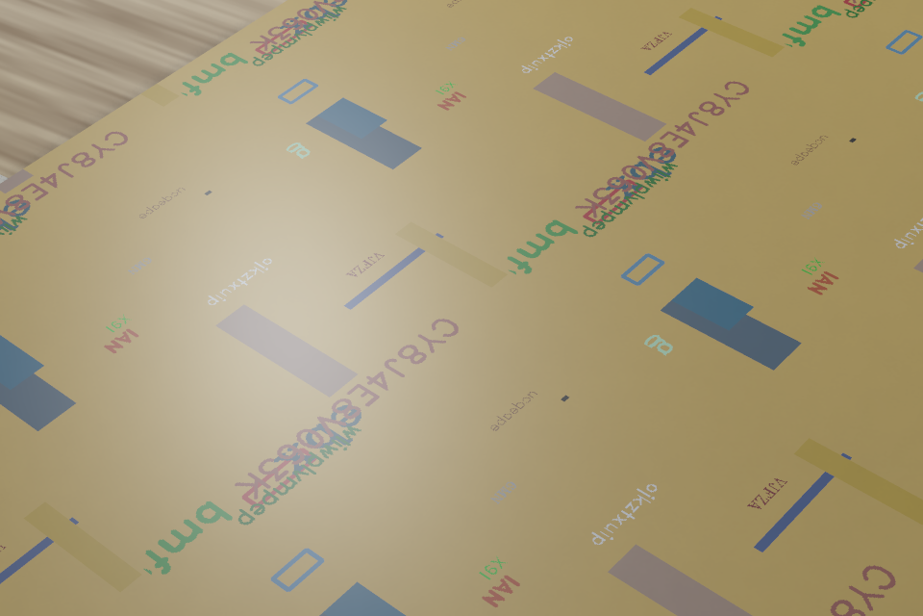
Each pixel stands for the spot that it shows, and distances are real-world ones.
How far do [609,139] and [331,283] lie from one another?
0.214 feet

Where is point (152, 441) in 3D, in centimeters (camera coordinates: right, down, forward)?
(-5.2, 2.2, 30.9)

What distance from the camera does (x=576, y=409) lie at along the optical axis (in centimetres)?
30.9

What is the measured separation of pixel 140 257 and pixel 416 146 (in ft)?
0.193

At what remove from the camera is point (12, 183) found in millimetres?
361

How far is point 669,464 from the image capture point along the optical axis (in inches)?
11.76

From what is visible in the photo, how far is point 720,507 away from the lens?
29.2cm

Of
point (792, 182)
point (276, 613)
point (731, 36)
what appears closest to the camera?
point (276, 613)

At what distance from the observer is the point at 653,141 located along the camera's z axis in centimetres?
36.0

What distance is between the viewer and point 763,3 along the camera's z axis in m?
0.392

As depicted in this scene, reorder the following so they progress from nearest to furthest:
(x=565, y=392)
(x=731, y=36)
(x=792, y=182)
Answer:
1. (x=565, y=392)
2. (x=792, y=182)
3. (x=731, y=36)

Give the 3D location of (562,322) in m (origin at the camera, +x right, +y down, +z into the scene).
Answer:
(0.018, 0.003, 0.324)

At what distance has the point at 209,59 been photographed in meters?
0.388

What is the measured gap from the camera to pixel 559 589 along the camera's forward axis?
11.08 inches

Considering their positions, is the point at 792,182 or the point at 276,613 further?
the point at 792,182

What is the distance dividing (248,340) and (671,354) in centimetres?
7.4

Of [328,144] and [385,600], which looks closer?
[385,600]

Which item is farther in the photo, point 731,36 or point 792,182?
point 731,36

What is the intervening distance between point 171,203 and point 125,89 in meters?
0.128

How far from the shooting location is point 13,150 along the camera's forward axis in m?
0.457

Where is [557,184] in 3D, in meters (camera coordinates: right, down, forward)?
(0.018, -0.023, 0.352)

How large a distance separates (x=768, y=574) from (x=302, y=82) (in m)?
0.153

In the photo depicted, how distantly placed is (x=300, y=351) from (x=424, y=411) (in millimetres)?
27
